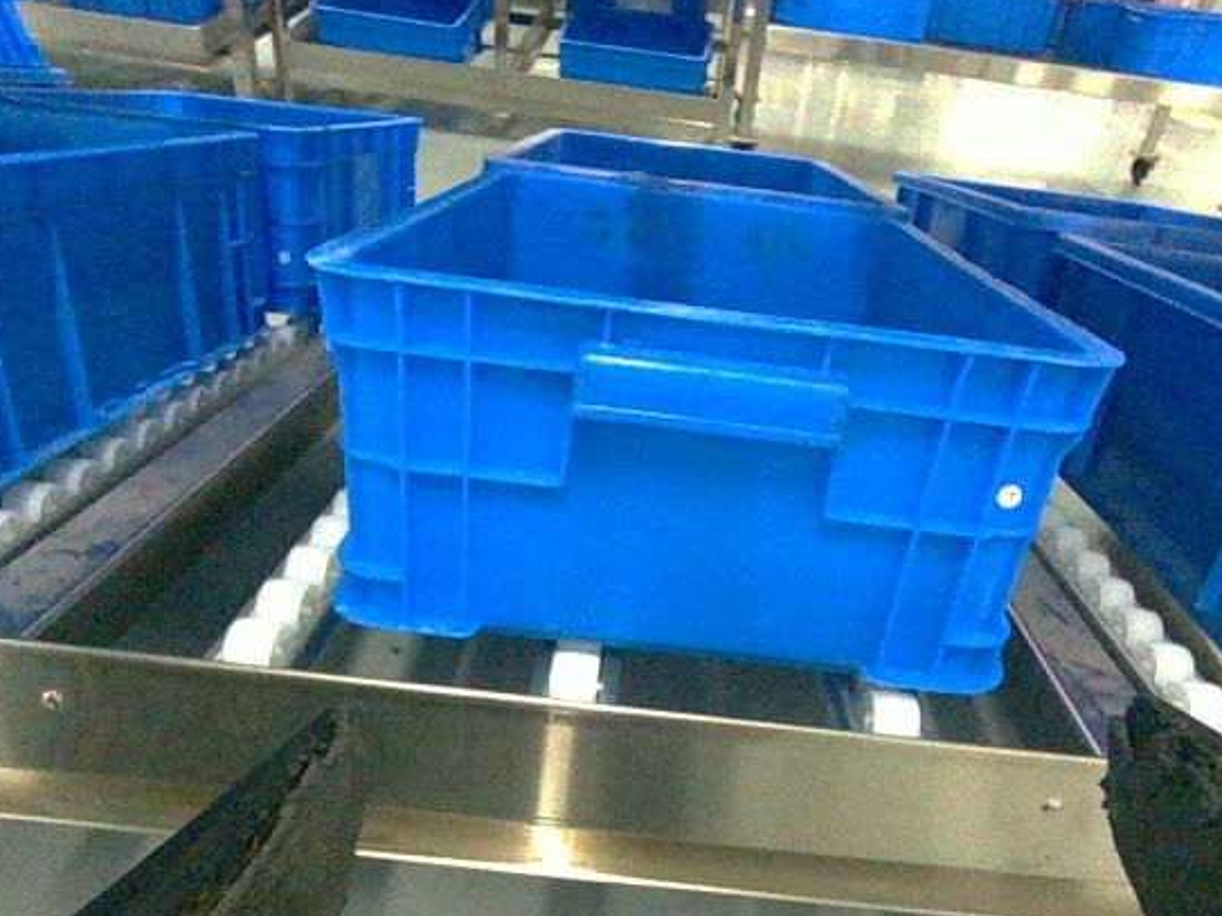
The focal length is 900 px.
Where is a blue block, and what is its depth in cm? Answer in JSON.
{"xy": [656, 412], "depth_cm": 33.4}
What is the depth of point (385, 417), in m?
0.363
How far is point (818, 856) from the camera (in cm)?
39.0
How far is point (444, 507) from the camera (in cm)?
38.0
